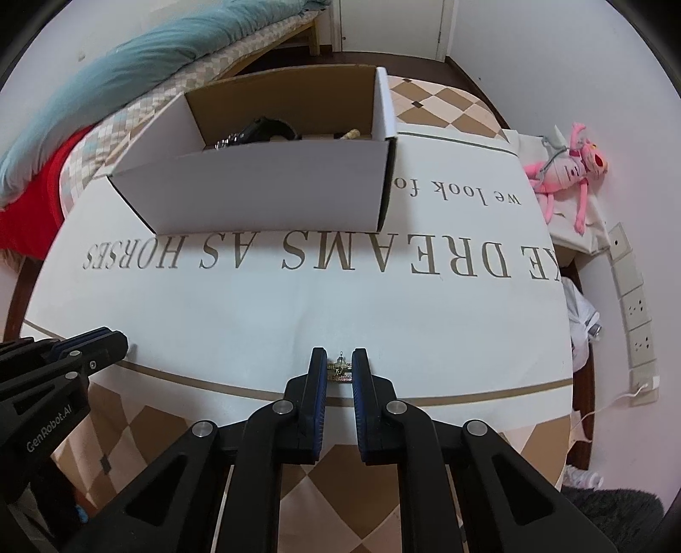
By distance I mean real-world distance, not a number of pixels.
**Question:** Say how far point column 335, row 360 is from point column 270, row 427.
**Answer:** around 0.070 metres

**Question:** Say how far point column 294, row 162 is from point column 436, row 334.
**Answer:** around 0.117 metres

**Question:** Say how far point column 307, row 84 is from point column 413, row 137.
**Answer:** around 0.109 metres

